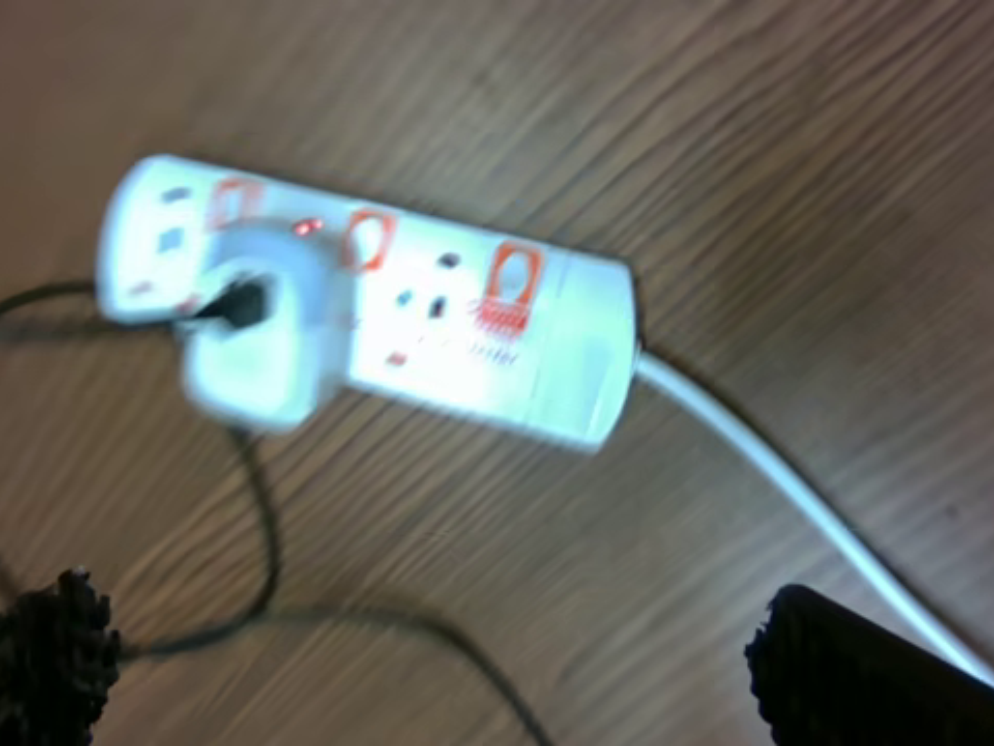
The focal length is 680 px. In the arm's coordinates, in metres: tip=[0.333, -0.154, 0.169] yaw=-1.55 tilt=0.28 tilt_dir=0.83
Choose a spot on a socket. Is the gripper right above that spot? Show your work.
Socket: at (491, 311)
Where the gripper would land: (532, 373)
Offset right in the picture ≈ -0.016 m
Offset up in the picture ≈ 0.021 m
Picture right, in the arm's axes = (cos(yaw), sin(yaw)) = (cos(-1.55), sin(-1.55)) = (0.021, -1.000)
Picture up, in the arm's axes = (-sin(yaw), cos(yaw)) = (1.000, 0.021)
Move = offset right × picture right + offset up × picture up = -0.016 × (0.021, -1.000) + 0.021 × (1.000, 0.021) = (0.021, 0.016) m
New position = tip + move = (0.333, -0.154) + (0.021, 0.016) = (0.354, -0.138) m
Distance to move = √(0.021² + 0.016²) = 0.026 m
Lined up (within 0.02 m)? 0.026 ≥ 0.02, so no
